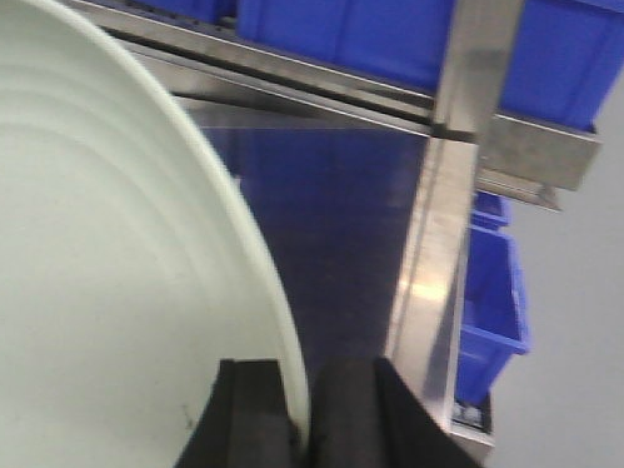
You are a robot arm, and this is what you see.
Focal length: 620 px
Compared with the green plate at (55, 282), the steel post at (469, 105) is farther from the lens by 509 mm.
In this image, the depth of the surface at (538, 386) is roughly 1466 mm.
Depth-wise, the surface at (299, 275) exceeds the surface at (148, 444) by 310 mm.
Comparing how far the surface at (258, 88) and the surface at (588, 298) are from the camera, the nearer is the surface at (258, 88).
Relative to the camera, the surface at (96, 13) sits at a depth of 745 mm.
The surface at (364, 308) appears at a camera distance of 426 mm.
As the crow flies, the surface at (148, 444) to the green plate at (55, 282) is 45 mm.
